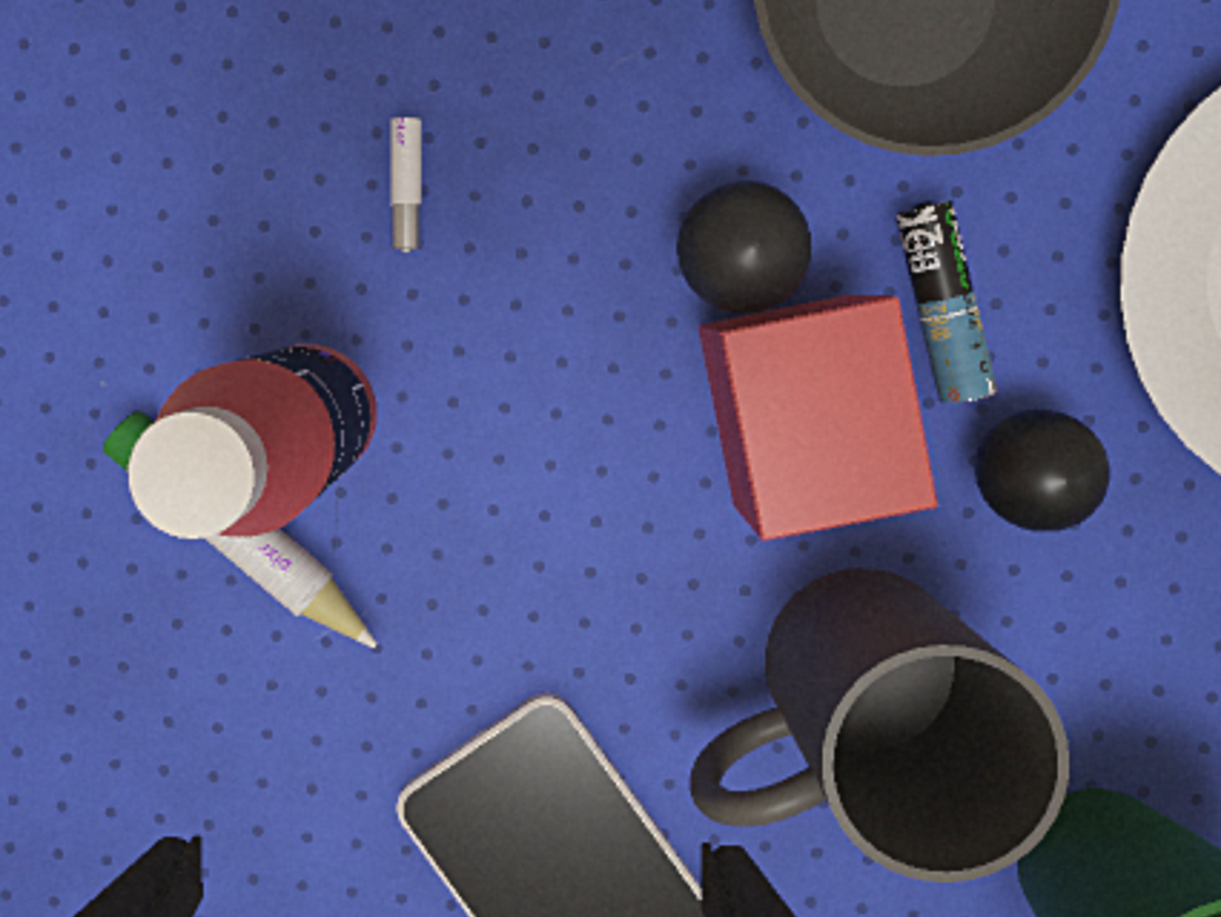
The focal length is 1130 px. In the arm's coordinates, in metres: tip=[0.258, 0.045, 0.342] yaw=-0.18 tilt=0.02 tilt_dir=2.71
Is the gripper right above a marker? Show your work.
Marker: at (265, 554)
Where the gripper would land: (513, 502)
Error right in the image ~ -0.084 m
Error up in the image ~ -0.015 m
Image right, in the arm's axes = (cos(yaw), sin(yaw)) = (cos(-0.18), sin(-0.18)) = (0.984, -0.179)
Image up, in the arm's axes = (-sin(yaw), cos(yaw)) = (0.179, 0.984)
Move = error right * image right + error up * image up = -0.084 * (0.984, -0.179) + (-0.015) * (0.179, 0.984) = (-0.085, 0.000) m
Target = tip + move = (0.258, 0.045) + (-0.085, 0.000) = (0.173, 0.045) m
Distance to move = sqrt((-0.085)**2 + 0.000**2) = 0.085 m
Lined up (within 0.02 m)? 0.085 >= 0.02, so no
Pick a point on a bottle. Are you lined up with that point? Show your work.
Bottle: at (253, 442)
Where the gripper would land: (513, 502)
Error right in the image ~ -0.059 m
Error up in the image ~ 0.038 m
Image right, in the arm's axes = (cos(yaw), sin(yaw)) = (cos(-0.18), sin(-0.18)) = (0.984, -0.179)
Image up, in the arm's axes = (-sin(yaw), cos(yaw)) = (0.179, 0.984)
Move = error right * image right + error up * image up = -0.059 * (0.984, -0.179) + 0.038 * (0.179, 0.984) = (-0.051, 0.048) m
Target = tip + move = (0.258, 0.045) + (-0.051, 0.048) = (0.207, 0.093) m
Distance to move = sqrt((-0.051)**2 + 0.048**2) = 0.070 m
Lined up (within 0.02 m)? 0.070 >= 0.02, so no
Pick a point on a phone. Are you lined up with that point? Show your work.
Phone: at (571, 881)
Where the gripper would land: (513, 502)
Error right in the image ~ 0.022 m
Error up in the image ~ -0.132 m
Image right, in the arm's axes = (cos(yaw), sin(yaw)) = (cos(-0.18), sin(-0.18)) = (0.984, -0.179)
Image up, in the arm's axes = (-sin(yaw), cos(yaw)) = (0.179, 0.984)
Move = error right * image right + error up * image up = 0.022 * (0.984, -0.179) + (-0.132) * (0.179, 0.984) = (-0.002, -0.134) m
Target = tip + move = (0.258, 0.045) + (-0.002, -0.134) = (0.256, -0.089) m
Distance to move = sqrt((-0.002)**2 + (-0.134)**2) = 0.134 m
Lined up (within 0.02 m)? 0.134 >= 0.02, so no
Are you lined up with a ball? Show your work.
Ball: at (743, 247)
Where the gripper would land: (513, 502)
Error right in the image ~ 0.071 m
Error up in the image ~ 0.088 m
Image right, in the arm's axes = (cos(yaw), sin(yaw)) = (cos(-0.18), sin(-0.18)) = (0.984, -0.179)
Image up, in the arm's axes = (-sin(yaw), cos(yaw)) = (0.179, 0.984)
Move = error right * image right + error up * image up = 0.071 * (0.984, -0.179) + 0.088 * (0.179, 0.984) = (0.086, 0.074) m
Target = tip + move = (0.258, 0.045) + (0.086, 0.074) = (0.344, 0.119) m
Distance to move = sqrt(0.086**2 + 0.074**2) = 0.113 m
Lined up (within 0.02 m)? 0.113 >= 0.02, so no
